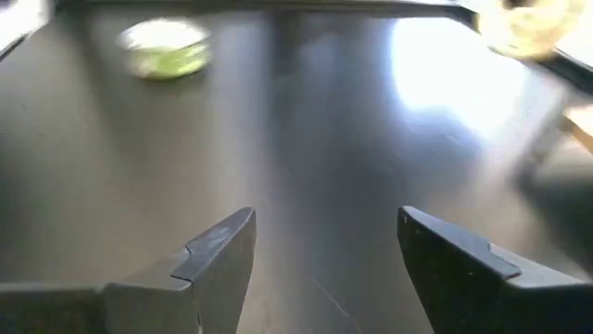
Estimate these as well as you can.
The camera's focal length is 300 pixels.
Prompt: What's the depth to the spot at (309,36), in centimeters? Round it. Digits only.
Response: 49

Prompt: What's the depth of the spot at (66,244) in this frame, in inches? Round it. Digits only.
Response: 7

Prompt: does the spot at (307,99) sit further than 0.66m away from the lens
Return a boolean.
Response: false

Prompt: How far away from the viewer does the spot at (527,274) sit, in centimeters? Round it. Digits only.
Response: 6

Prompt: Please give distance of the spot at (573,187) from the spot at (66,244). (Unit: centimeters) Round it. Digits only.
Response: 39

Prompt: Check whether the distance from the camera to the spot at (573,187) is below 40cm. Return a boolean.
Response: true

